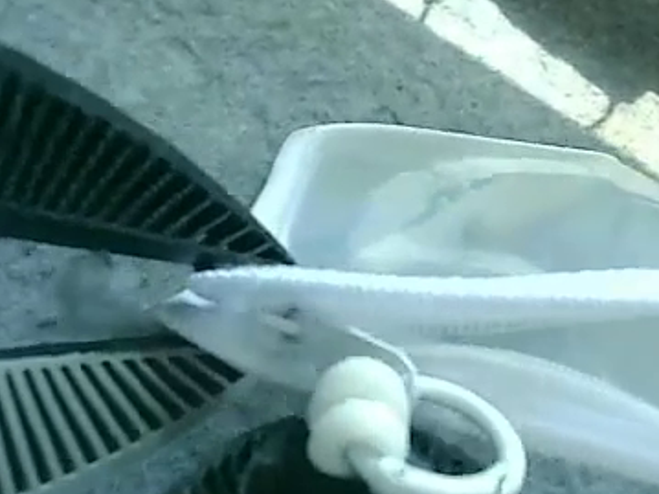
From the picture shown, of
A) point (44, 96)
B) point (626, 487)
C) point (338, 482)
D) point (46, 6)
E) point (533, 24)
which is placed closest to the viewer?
point (338, 482)

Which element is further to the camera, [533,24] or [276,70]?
[533,24]

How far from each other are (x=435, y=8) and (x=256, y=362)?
0.285 m

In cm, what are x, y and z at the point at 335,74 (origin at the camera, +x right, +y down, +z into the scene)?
(0.3, -7.1, 34.4)

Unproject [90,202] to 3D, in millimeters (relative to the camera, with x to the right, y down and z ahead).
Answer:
(-35, -6, 127)

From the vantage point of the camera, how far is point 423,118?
34.1 cm

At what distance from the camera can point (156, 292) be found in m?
0.267

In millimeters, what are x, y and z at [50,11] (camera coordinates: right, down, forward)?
(-105, -88, 327)

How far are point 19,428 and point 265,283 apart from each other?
0.041 metres

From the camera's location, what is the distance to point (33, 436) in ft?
0.385

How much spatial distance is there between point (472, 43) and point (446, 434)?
29.1cm

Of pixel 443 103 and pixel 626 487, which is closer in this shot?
pixel 626 487

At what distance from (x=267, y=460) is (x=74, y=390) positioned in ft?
0.109

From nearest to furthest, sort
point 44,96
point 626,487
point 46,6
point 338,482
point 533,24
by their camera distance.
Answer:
point 338,482, point 44,96, point 626,487, point 46,6, point 533,24

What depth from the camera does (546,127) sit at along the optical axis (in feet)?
1.162

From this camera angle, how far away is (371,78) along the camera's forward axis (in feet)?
1.141

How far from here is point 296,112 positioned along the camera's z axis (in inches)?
12.83

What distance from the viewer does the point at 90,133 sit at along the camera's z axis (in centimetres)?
12.8

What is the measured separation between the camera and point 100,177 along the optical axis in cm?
12.9

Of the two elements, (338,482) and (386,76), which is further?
(386,76)

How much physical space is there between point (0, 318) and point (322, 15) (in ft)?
0.620

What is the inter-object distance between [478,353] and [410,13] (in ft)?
0.908

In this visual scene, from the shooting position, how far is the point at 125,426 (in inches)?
5.05
